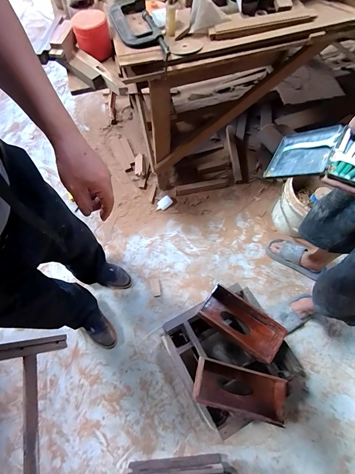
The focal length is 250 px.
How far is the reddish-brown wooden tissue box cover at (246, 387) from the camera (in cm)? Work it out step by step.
Opposite edges: (194, 379), (285, 403)
Actual size: about 29.9 cm
Apparent size = sqrt((285 - 194)^2 + (403 - 379)^2) = 94 px
Distance from the camera = focal length * actual size / apparent size = 250 * 29.9 / 94 = 79.5 cm
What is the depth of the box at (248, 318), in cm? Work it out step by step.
Opposite edges: (208, 297), (279, 349)
Actual size: about 30.9 cm
Apparent size = sqrt((279 - 208)^2 + (349 - 297)^2) = 88 px
Distance from the camera = focal length * actual size / apparent size = 250 * 30.9 / 88 = 87.8 cm
